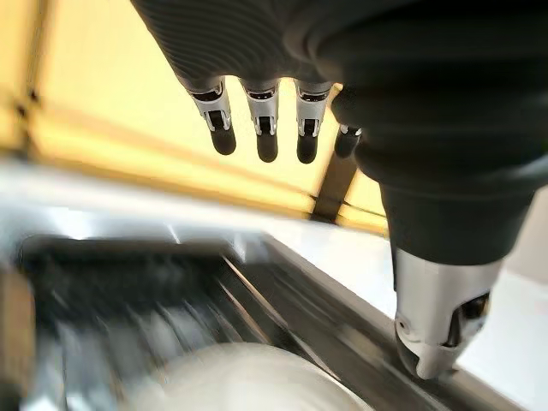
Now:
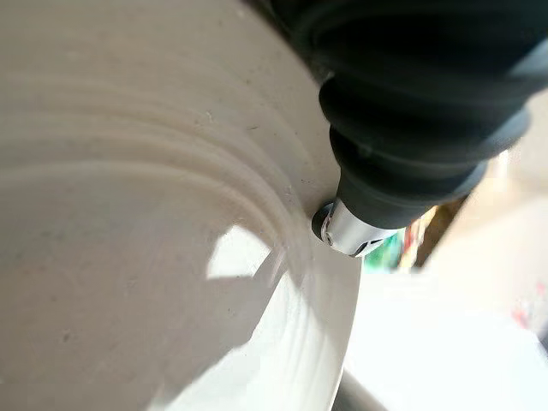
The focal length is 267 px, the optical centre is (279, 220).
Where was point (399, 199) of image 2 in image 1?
on the gripper
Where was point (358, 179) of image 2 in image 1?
on the gripper
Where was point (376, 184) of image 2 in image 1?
on the gripper
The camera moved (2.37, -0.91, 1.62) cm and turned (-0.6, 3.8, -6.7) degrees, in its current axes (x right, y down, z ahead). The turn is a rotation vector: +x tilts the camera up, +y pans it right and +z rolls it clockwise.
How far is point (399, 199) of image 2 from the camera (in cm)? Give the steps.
Match in image 1: it moves with the camera, so can't triangulate
Depth by eye: about 7.2 cm
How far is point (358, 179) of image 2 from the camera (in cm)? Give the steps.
Match in image 1: it moves with the camera, so can't triangulate
Depth by eye: about 7.6 cm
